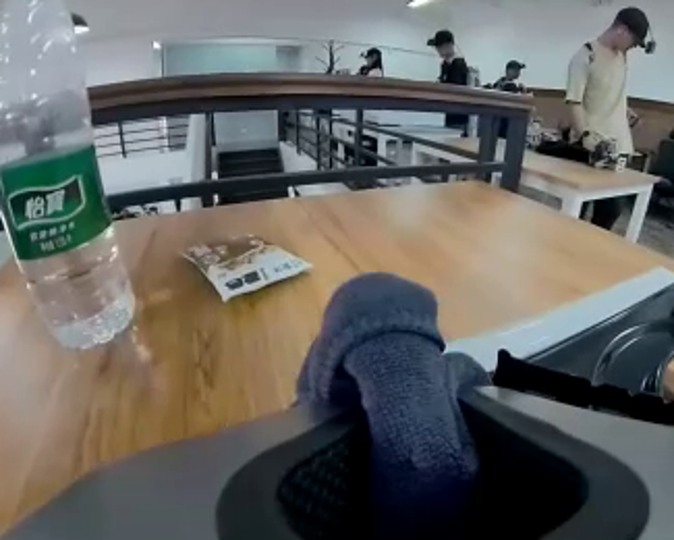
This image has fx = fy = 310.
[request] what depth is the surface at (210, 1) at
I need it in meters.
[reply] Around 4.150 m.
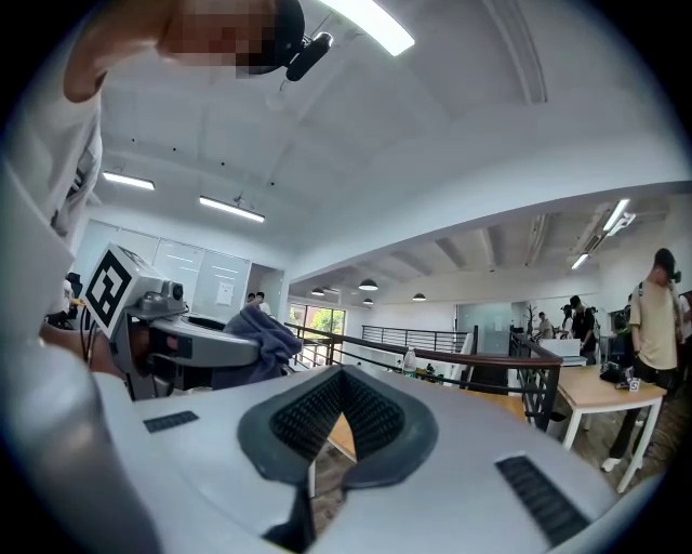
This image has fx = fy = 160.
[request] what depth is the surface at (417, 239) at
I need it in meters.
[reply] Around 1.644 m.
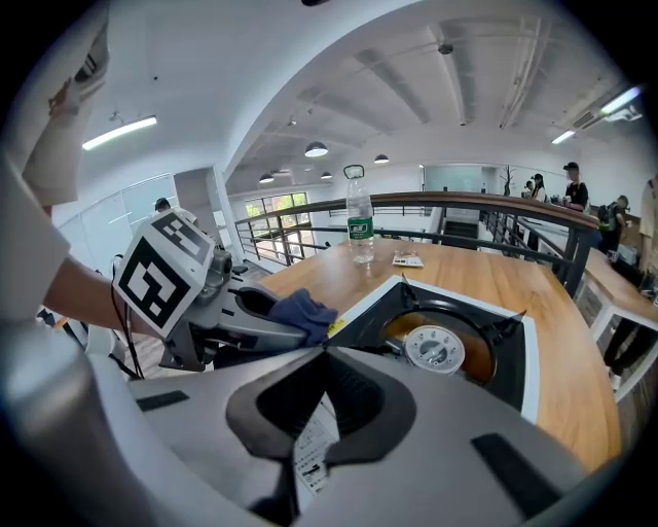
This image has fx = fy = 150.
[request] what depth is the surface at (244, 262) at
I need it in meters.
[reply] Around 3.471 m.
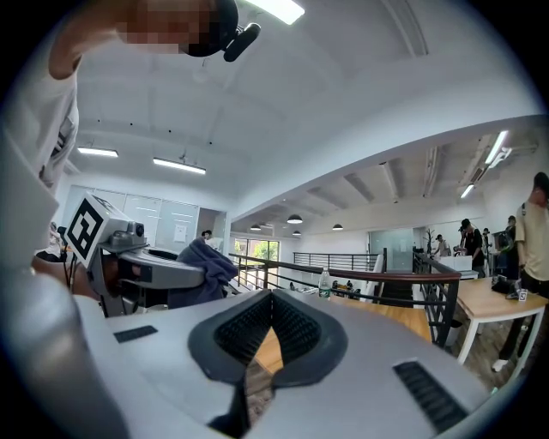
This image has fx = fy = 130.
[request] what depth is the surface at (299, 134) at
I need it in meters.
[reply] Around 1.996 m.
